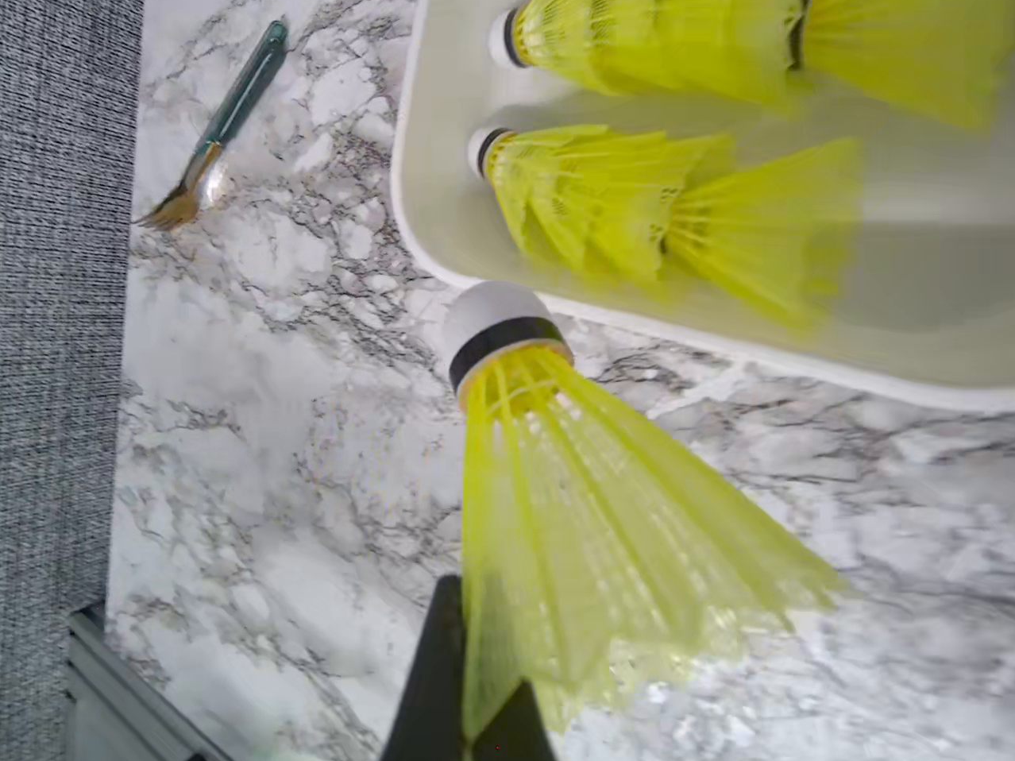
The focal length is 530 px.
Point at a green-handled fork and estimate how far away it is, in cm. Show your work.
Position in the image: (177, 207)
Edges: (160, 228), (287, 38)
Apparent size = sqrt((287 - 160)**2 + (228 - 38)**2) = 229 px
Actual size ~ 18.4 cm
Distance = focal length * actual size / apparent size = 530 * 18.4 / 229 = 42.6 cm
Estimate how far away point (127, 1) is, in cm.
54.1
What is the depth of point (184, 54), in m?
0.458
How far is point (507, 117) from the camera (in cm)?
27.6
